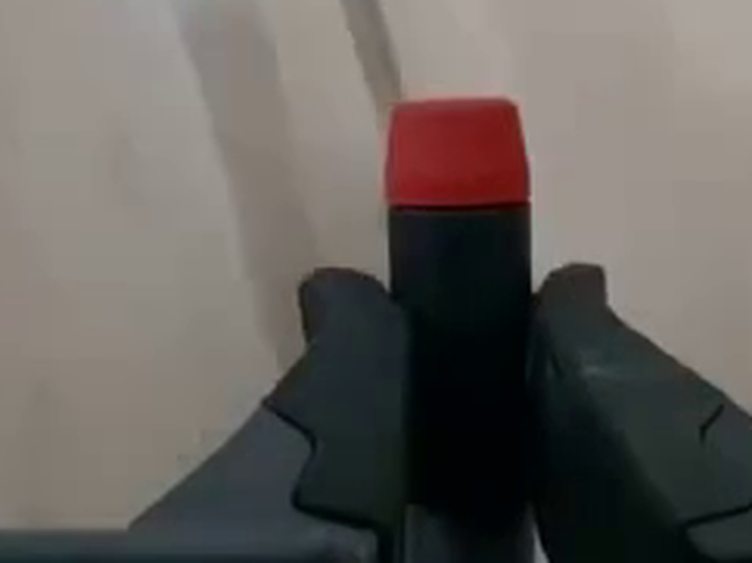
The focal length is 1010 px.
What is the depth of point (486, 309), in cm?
9.6
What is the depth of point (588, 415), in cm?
7.7
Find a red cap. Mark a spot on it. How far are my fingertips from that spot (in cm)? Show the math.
Where the fingertips would meet: pixel (475, 328), depth ≈ 11.0 cm
Red cap: pixel (455, 138), depth ≈ 9.8 cm
Ahead = object depth − fingertip depth = 9.8 − 11.0 = -1.2 cm
Right of the fingertips ≈ -0.3 cm
Down from the fingertips ≈ -2.0 cm
Straight-line distance = √(ahead² + right² + down²) = √((-1.2)² + (-0.3)² + (-2.0)²) = 2.4 cm
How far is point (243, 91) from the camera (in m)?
0.146
